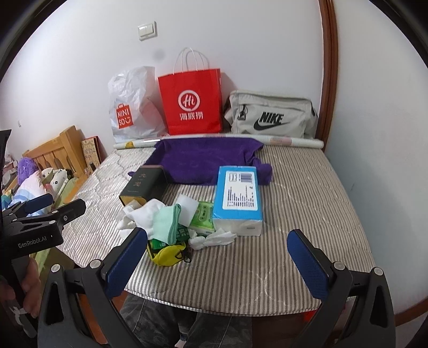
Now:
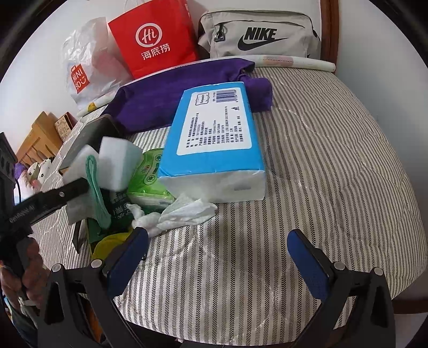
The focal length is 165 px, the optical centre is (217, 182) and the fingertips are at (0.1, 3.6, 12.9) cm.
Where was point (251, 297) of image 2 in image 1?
[251, 283]
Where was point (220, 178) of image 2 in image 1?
[242, 222]
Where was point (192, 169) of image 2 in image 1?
[230, 216]
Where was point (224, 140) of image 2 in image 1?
[245, 205]
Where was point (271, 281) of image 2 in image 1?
[261, 276]
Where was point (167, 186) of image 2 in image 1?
[215, 223]
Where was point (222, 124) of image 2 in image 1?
[244, 196]
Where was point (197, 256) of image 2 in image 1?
[222, 261]
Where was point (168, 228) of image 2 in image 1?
[209, 245]
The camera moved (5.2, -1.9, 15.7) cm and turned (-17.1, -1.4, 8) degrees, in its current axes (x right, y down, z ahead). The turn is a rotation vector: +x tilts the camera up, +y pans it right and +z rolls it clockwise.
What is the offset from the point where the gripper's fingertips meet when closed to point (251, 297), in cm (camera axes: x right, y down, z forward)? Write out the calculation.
Same point in image 1: (251, 283)
Lens distortion: large, but it mostly cancels out here
Without the rotation = (251, 283) rotated by (17.1, 1.4, -8) degrees = (260, 220)
Shift in y = 220 - 297 = -77 px
Pixels from centre = 220 - 182 = 38 px
Depth = (focal length * move down - pixels from centre * move ahead) / shift = (165 * (-1.9) - 38 * 15.7) / (-77) = (-313.5 - 596.6) / (-77) = -910.1 / (-77) = 11.8 cm
Right of the camera: about 3.1 cm
Down from the camera: about 10.2 cm
From the fingertips = (right, down, depth) - fingertips = (3.1, 10.2, 11.8) - (0.1, 3.6, 12.9) = (3.0, 6.6, -1.1) cm
If I closed now, would that point be between the fingertips? no
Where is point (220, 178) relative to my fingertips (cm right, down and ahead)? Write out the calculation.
Same point in image 1: (242, 222)
Lens distortion: too large to triangulate
Estimated depth: about 13.0 cm
Right of the camera = (x - centre x) * depth / focal length = (220 - 217) * 13.0 / 165 = 0.2 cm
Down from the camera = (y - centre y) * depth / focal length = (178 - 182) * 13.0 / 165 = -0.3 cm
From the fingertips = (right, down, depth) - fingertips = (0.2, -0.3, 13.0) - (0.1, 3.6, 12.9) = (0.1, -3.9, 0.1) cm
If I closed now, would that point be between the fingertips? no
